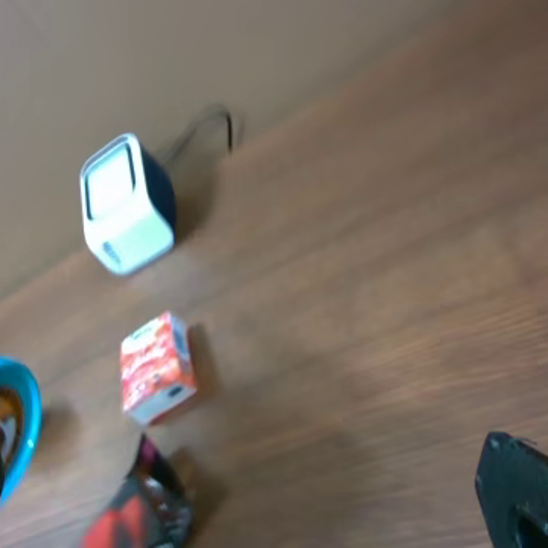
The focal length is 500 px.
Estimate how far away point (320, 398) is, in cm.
29.6
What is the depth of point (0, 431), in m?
0.22
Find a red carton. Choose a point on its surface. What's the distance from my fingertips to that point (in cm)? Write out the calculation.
Where the fingertips would meet: pixel (239, 454), depth ≈ 9.5 cm
Red carton: pixel (159, 381), depth ≈ 35.0 cm
Ahead = object depth - fingertip depth = 35.0 - 9.5 = 25.5 cm
Right of the fingertips ≈ -5.7 cm
Down from the fingertips ≈ 4.2 cm
Distance = √(ahead² + right² + down²) = √(25.5² + (-5.7)² + 4.2²) = 26.5 cm
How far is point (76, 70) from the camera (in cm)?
53.6
